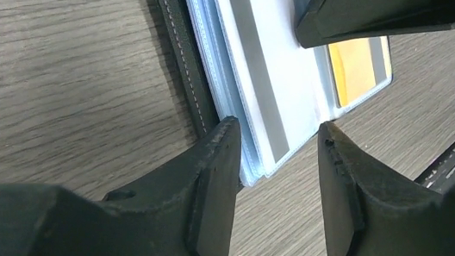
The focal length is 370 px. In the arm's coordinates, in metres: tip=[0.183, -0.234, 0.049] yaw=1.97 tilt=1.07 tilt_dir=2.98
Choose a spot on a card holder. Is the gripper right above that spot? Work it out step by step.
Card holder: at (259, 79)
Spot straight below the gripper: (223, 117)
Gap right in the picture ≈ 0.013 m
Gap up in the picture ≈ 0.018 m
Picture right, in the arm's axes = (cos(yaw), sin(yaw)) = (cos(1.97), sin(1.97)) = (-0.389, 0.921)
Picture up, in the arm's axes = (-sin(yaw), cos(yaw)) = (-0.921, -0.389)
Move = gap right × picture right + gap up × picture up = 0.013 × (-0.389, 0.921) + 0.018 × (-0.921, -0.389) = (-0.022, 0.005) m
New position = tip + move = (0.183, -0.234) + (-0.022, 0.005) = (0.161, -0.229) m
Distance to move = √((-0.022)² + 0.005²) = 0.023 m
Lined up (within 0.02 m)? 0.023 ≥ 0.02, so no
